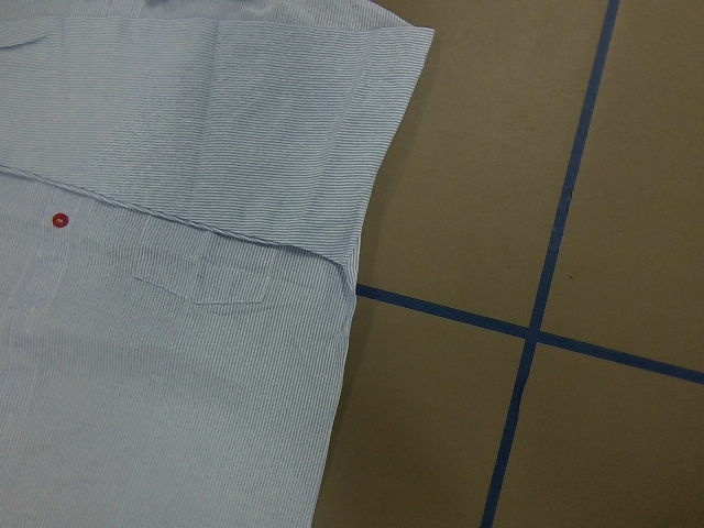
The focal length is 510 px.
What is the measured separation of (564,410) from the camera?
43.6cm

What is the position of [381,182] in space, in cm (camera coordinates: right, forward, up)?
(2.4, 44.8, 7.1)

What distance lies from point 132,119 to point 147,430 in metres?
0.267

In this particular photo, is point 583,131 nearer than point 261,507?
No

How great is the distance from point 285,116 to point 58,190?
206 millimetres

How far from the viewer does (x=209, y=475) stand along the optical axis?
42.4 cm

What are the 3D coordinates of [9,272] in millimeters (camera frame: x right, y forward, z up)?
(-293, 432, -8)

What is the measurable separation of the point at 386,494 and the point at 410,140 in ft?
1.003

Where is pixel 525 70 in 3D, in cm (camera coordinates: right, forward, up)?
(15.4, 45.7, 17.2)

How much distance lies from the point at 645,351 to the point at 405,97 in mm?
304

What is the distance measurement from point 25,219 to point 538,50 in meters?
0.475

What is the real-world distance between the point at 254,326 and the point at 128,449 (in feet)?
0.479

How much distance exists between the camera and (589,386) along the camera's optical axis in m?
0.438

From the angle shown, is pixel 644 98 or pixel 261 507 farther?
pixel 644 98

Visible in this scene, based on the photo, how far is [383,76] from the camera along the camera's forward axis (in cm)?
44.8

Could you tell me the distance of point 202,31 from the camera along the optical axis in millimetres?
451

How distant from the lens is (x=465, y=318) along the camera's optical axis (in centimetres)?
44.0

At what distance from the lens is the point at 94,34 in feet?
1.476

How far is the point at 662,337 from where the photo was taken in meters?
0.442

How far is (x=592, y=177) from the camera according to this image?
451 mm
